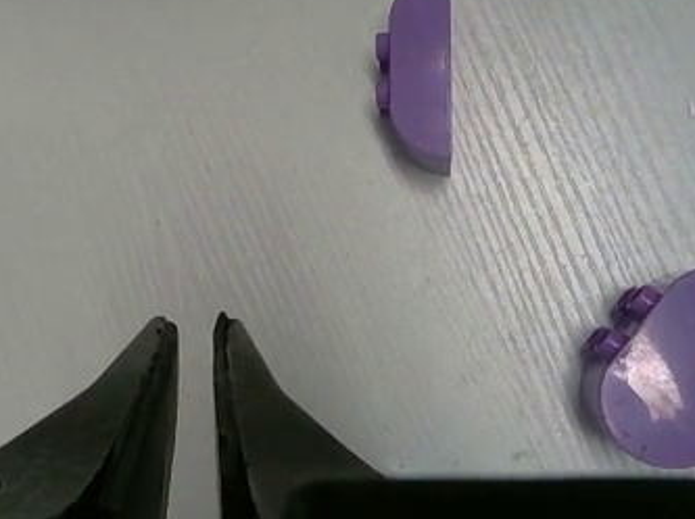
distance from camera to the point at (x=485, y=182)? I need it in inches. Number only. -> 11.4
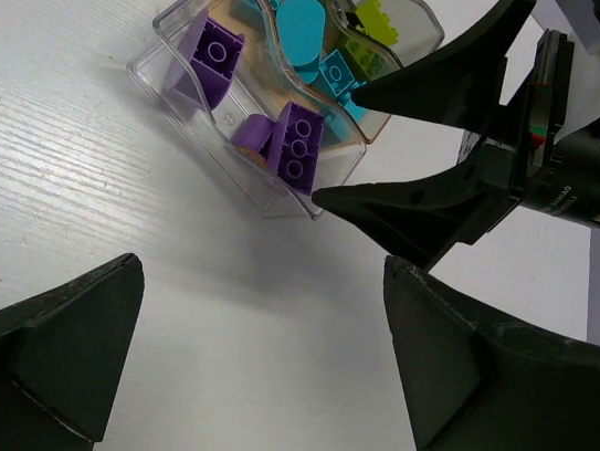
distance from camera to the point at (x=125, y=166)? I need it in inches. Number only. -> 11.1
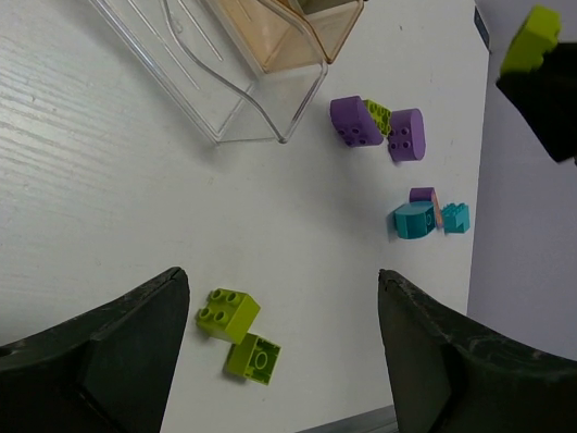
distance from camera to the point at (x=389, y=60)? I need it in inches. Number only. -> 20.8
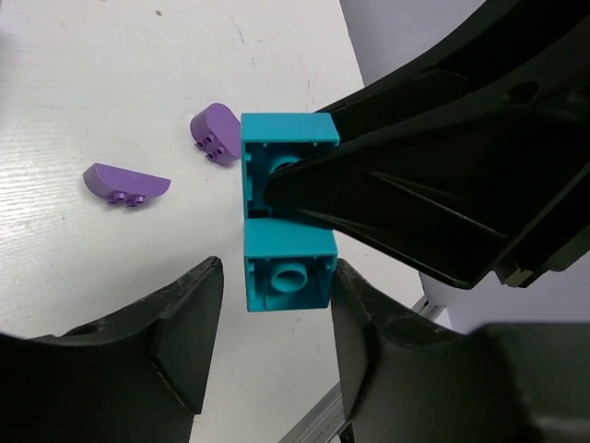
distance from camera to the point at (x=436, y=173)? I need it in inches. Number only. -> 4.4
